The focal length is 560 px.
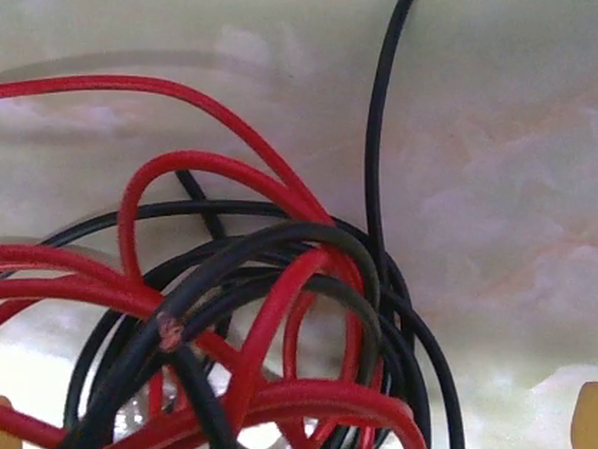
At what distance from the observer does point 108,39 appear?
0.130 meters

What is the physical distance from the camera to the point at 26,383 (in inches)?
5.50

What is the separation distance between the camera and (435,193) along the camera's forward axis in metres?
0.132

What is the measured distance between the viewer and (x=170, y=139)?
0.132 m

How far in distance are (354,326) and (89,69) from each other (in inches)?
3.41

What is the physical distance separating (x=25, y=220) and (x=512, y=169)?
11.8cm

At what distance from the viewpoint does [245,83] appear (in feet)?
0.427

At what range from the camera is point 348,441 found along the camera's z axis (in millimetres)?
134

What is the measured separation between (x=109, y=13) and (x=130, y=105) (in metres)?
0.022

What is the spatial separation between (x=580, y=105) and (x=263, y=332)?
0.314 feet

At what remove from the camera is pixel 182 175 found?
0.431 ft

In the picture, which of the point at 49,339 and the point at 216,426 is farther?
the point at 49,339

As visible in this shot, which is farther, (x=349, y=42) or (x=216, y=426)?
(x=349, y=42)

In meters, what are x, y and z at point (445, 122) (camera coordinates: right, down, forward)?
(0.034, -0.024, 0.130)

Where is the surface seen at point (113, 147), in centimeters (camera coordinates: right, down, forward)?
(-4.5, -1.9, 13.3)

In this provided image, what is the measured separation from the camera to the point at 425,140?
0.130 meters

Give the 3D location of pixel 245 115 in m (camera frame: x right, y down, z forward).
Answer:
(-0.013, -0.026, 0.131)

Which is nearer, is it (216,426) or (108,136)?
(216,426)

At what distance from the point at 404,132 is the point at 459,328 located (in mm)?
48

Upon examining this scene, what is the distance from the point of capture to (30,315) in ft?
0.452

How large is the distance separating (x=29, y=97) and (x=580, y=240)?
5.35 inches
